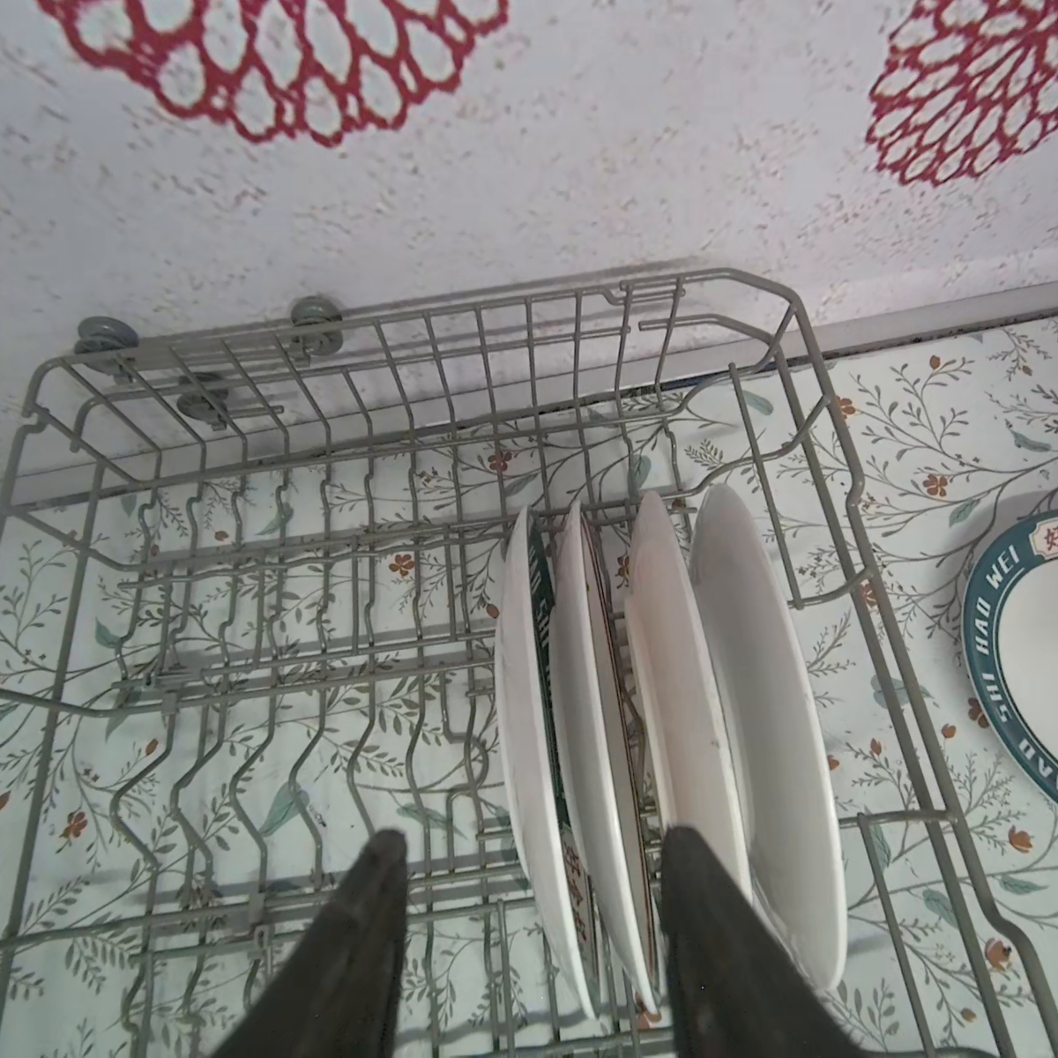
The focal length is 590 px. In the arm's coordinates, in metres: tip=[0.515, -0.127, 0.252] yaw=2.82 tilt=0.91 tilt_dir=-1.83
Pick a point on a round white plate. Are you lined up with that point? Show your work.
Round white plate: pixel (582, 740)
Spot straight below the gripper: (555, 847)
Offset right in the image ≈ 0.008 m
Offset up in the image ≈ 0.026 m
Image right, in the arm's axes = (cos(yaw), sin(yaw)) = (cos(2.82), sin(2.82)) = (-0.949, 0.316)
Image up, in the arm's axes = (-sin(yaw), cos(yaw)) = (-0.316, -0.949)
Move = offset right × image right + offset up × image up = 0.008 × (-0.949, 0.316) + 0.026 × (-0.316, -0.949) = (-0.016, -0.022) m
New position = tip + move = (0.515, -0.127) + (-0.016, -0.022) = (0.499, -0.149) m
Distance to move = √((-0.016)² + (-0.022)²) = 0.027 m
Lined up (within 0.02 m)? 0.027 ≥ 0.02, so no
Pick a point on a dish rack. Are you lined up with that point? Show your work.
Dish rack: pixel (247, 622)
Spot straight below the gripper: (555, 847)
Offset right in the image ≈ -0.195 m
Offset up in the image ≈ 0.112 m
Image right, in the arm's axes = (cos(yaw), sin(yaw)) = (cos(2.82), sin(2.82)) = (-0.949, 0.316)
Image up, in the arm's axes = (-sin(yaw), cos(yaw)) = (-0.316, -0.949)
Move = offset right × image right + offset up × image up = -0.195 × (-0.949, 0.316) + 0.112 × (-0.316, -0.949) = (0.150, -0.168) m
New position = tip + move = (0.515, -0.127) + (0.150, -0.168) = (0.665, -0.295) m
Distance to move = √(0.150² + (-0.168)²) = 0.225 m
Lined up (within 0.02 m)? 0.225 ≥ 0.02, so no
